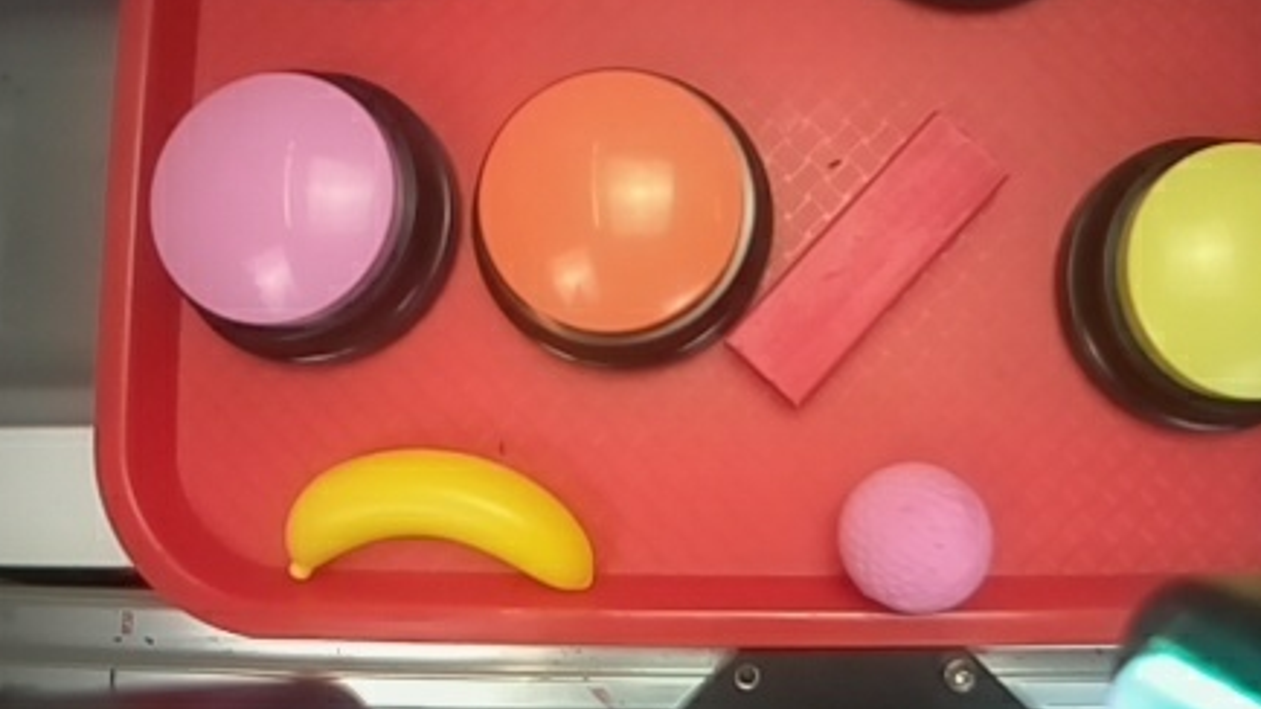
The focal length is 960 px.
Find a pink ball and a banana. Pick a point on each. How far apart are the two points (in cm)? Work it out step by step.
Pink ball: at (916, 539), depth ≈ 26.1 cm
Banana: at (440, 515), depth ≈ 25.9 cm
Offset across the image ≈ 13.0 cm
Depth offset = 26.1 - 25.9 = 0.2 cm
Straight-line distance = √(offset across the image² + depth offset²) = √(13.0² + 0.2²) = 13.0 cm
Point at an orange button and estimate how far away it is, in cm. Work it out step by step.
Position in the image: (623, 204)
Opposite edges: (477, 216), (768, 216)
Apparent span = 768 - 477 = 291 px
Real span ≈ 8.0 cm
Depth = focal length · real span / apparent span = 960 · 8.0 / 291 = 26.4 cm
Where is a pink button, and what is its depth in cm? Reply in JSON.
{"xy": [277, 199], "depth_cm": 25.1}
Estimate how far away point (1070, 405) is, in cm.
28.9
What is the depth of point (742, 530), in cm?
28.4
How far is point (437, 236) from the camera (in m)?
0.27
